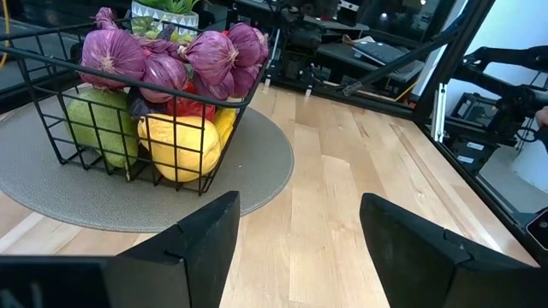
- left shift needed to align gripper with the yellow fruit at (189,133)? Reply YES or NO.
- YES
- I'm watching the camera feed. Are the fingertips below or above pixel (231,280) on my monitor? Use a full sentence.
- The fingertips appear above pixel (231,280) in the photo.
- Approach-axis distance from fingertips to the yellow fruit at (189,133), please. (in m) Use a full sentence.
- Ignoring sideways offset, the yellow fruit at (189,133) is ahead of the fingertips along the approach axis by 0.183 meters.
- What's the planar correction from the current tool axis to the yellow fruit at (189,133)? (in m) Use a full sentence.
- Aligning the claw with the yellow fruit at (189,133) in the gripper's frame takes 0.101 meters left and 0.021 meters down.
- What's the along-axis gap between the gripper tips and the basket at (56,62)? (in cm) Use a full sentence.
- The approach depth from the fingertips to the basket at (56,62) is about 13.4 centimeters.
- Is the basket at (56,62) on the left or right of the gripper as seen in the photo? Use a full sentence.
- Relative to my fingers, the basket at (56,62) is on my left.
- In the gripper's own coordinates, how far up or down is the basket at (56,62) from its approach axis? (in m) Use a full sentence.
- The up/down move of the end effector in its own frame that lines it up with the basket at (56,62) is 0.051 meters up.
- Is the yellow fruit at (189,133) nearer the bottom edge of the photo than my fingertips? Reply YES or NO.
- NO.
